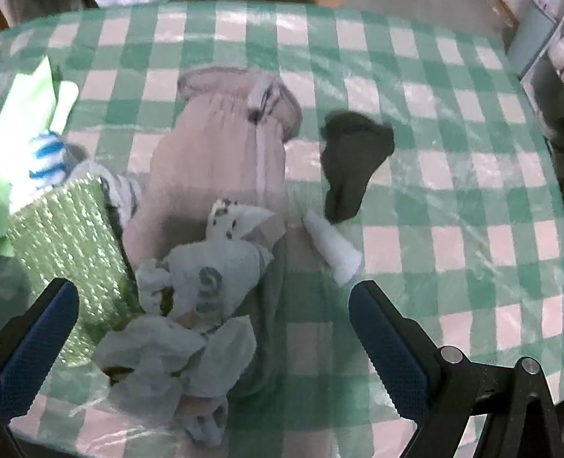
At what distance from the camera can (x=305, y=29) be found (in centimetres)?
27.6

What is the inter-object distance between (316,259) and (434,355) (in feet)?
0.500

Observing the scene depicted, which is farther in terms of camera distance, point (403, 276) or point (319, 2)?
point (319, 2)

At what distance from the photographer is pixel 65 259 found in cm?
15.7

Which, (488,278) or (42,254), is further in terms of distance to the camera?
(488,278)

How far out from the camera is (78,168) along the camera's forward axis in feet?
0.584

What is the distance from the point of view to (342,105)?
0.880 feet

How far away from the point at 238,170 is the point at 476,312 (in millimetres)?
210

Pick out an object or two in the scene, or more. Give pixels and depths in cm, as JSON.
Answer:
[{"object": "long grey knitted garment", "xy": [222, 156], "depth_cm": 19.3}, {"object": "tabletop", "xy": [441, 177], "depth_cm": 25.8}, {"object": "crumpled pale blue patterned cloth", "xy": [195, 316], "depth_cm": 14.4}, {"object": "black sock", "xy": [356, 161], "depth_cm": 21.9}, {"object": "small white sock", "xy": [334, 247], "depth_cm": 22.0}]

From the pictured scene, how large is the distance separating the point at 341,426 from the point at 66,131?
302 mm

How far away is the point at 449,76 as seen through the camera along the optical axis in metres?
0.284

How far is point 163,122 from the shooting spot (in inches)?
9.56

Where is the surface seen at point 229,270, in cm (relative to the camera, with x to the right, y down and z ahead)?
(-2.4, 1.9, 14.9)

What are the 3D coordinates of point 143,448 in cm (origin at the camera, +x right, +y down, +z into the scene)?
(-7.1, 13.1, 14.8)

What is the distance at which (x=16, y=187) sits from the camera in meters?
0.161

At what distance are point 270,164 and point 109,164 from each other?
127 mm

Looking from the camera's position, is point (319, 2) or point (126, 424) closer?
point (126, 424)

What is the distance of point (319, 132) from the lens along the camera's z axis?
259 millimetres
